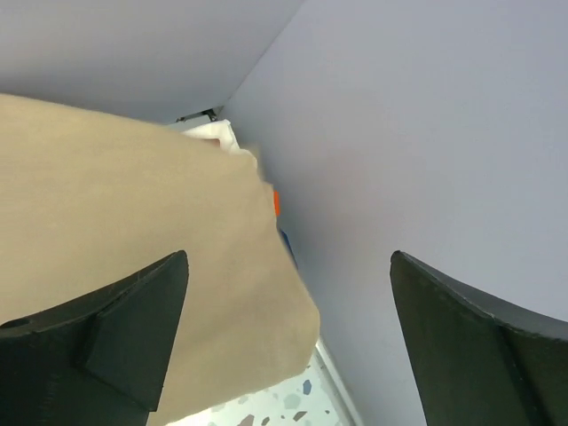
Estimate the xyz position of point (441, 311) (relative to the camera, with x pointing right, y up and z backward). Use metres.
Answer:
(0.043, -0.026, -0.099)

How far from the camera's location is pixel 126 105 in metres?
0.33

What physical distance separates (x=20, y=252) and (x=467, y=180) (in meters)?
0.29

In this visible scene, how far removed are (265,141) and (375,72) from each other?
0.15m

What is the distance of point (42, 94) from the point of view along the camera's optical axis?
0.27 meters

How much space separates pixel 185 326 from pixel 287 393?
0.709ft

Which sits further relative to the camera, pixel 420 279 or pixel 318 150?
pixel 318 150

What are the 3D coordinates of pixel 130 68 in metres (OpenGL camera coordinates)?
(-0.132, 0.123, -0.284)

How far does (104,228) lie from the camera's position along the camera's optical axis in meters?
0.23

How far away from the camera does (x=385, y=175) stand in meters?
0.28

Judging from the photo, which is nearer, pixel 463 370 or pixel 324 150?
pixel 463 370

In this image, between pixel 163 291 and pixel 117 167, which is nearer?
pixel 163 291

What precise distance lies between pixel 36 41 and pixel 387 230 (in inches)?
11.33

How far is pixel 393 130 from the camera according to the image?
26.5cm

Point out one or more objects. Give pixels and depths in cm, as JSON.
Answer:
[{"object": "grey wall", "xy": [426, 133], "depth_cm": 24.7}]

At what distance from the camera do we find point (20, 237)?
21.0 centimetres

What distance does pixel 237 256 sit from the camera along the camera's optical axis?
0.921 feet

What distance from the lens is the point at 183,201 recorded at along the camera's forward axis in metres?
0.27
